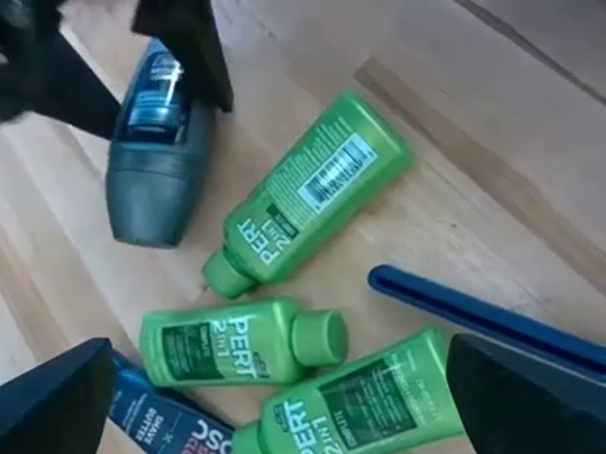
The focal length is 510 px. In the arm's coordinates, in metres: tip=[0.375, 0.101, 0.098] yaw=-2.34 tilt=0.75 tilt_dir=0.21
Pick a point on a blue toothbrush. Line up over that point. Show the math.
Blue toothbrush: at (497, 326)
Going straight down, the gripper lands at: (423, 339)
Error right in the image ≈ 0.020 m
Error up in the image ≈ 0.004 m
Image right, in the arm's axes = (cos(yaw), sin(yaw)) = (cos(-2.34), sin(-2.34)) = (-0.696, -0.718)
Image up, in the arm's axes = (-sin(yaw), cos(yaw)) = (0.718, -0.696)
Move = error right × image right + error up × image up = 0.020 × (-0.696, -0.718) + 0.004 × (0.718, -0.696) = (-0.011, -0.017) m
Target = tip + move = (0.375, 0.101) + (-0.011, -0.017) = (0.364, 0.084) m
Length of the move = √((-0.011)² + (-0.017)²) = 0.02025 m
Lined up already (within 0.02 m)? 0.02025 ≥ 0.02, so no
